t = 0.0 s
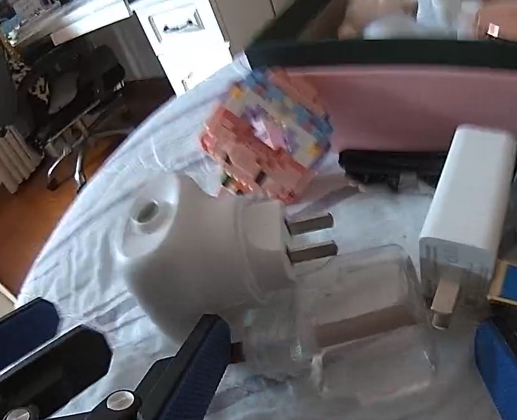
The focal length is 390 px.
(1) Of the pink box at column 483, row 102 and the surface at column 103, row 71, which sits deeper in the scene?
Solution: surface at column 103, row 71
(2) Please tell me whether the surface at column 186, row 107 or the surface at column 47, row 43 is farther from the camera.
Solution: surface at column 47, row 43
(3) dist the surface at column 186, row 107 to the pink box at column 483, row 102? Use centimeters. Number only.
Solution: 19.7
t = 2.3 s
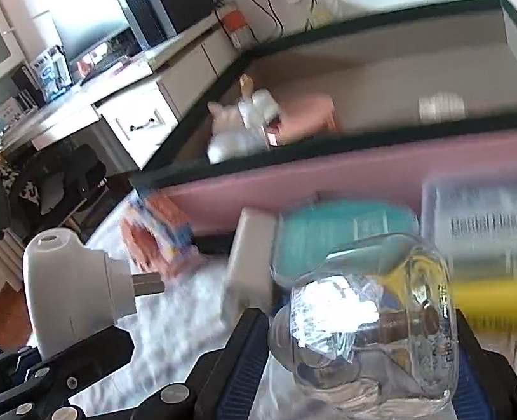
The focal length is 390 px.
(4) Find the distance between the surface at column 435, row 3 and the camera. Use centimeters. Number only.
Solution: 31.0
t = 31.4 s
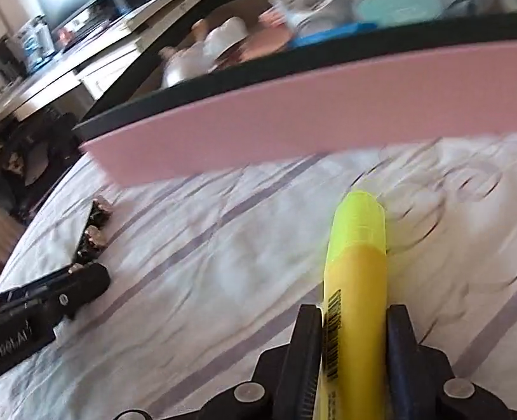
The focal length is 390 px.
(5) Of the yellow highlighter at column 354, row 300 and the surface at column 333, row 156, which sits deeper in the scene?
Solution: surface at column 333, row 156
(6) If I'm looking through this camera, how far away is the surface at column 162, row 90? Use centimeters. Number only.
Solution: 20.1
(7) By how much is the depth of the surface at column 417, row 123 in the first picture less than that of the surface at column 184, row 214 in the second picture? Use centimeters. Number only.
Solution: 10.4
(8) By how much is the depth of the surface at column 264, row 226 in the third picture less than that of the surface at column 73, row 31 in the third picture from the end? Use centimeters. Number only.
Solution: 104.7
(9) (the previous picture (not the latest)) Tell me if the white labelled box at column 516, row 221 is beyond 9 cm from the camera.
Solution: yes
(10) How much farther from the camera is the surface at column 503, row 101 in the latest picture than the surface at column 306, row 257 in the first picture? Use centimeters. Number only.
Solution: 2.0
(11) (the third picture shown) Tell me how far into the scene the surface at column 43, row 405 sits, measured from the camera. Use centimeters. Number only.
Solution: 16.7
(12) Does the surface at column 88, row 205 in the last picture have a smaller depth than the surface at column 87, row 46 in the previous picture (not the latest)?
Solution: yes
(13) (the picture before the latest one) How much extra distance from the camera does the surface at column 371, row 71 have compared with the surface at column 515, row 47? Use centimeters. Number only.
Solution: 9.0
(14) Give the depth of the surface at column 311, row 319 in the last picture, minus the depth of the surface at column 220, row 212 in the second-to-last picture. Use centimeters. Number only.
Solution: -14.4
